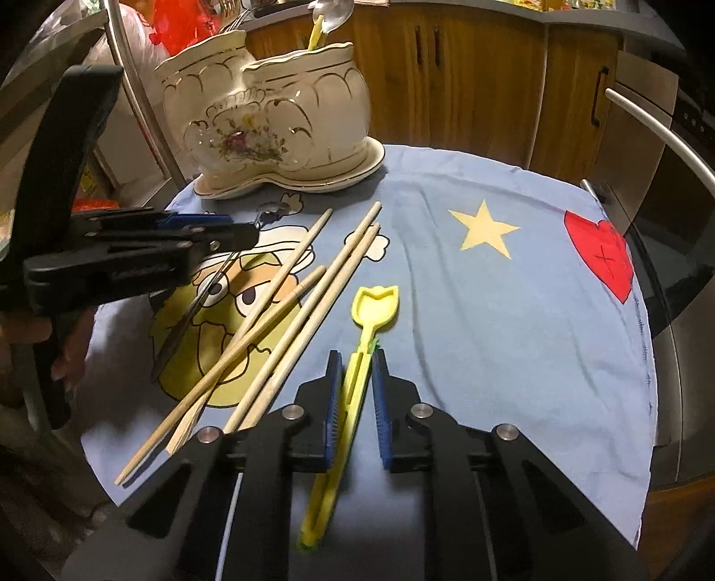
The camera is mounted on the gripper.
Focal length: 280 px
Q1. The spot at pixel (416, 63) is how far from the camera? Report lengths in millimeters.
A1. 673 mm

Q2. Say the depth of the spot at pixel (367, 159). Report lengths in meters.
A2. 0.199 m

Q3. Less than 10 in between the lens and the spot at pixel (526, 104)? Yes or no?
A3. No

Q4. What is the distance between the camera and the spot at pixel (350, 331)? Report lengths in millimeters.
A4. 140 mm

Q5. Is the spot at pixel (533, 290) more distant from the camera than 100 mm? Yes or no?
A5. Yes

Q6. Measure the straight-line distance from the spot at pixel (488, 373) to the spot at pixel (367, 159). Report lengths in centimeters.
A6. 17.5 cm

